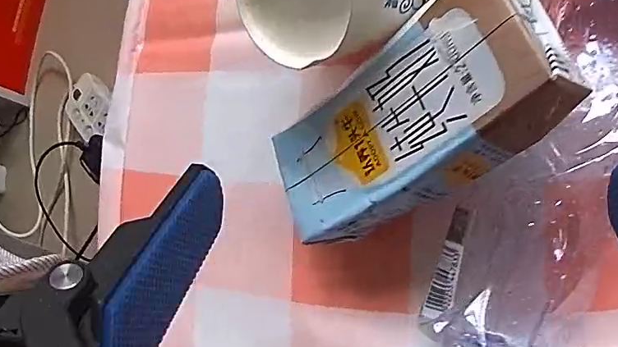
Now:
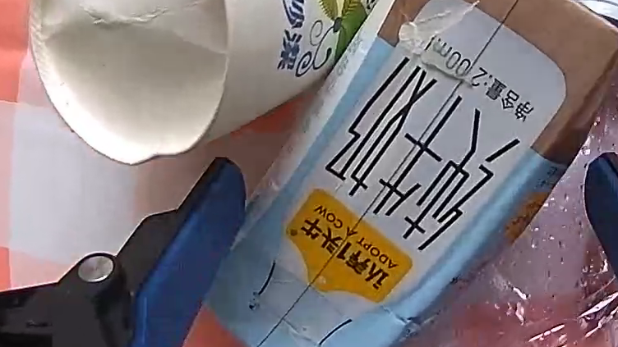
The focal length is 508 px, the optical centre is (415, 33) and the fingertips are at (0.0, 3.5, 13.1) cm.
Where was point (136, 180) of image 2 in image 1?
[300, 83]
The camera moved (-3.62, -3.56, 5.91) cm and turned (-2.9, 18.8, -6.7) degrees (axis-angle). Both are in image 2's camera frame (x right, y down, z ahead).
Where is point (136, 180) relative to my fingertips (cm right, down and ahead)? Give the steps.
Match in image 1: (300, 83)
Lens distortion: too large to triangulate
Depth by eye ~ 14.8 cm
Right of the camera ~ -9.4 cm
Down from the camera ~ 5.0 cm
Offset = (right, down, depth) - fingertips = (-9.4, 5.0, 14.8) - (0.0, 3.5, 13.1) = (-9.4, 1.5, 1.7) cm
Would the fingertips close on that exact spot? no
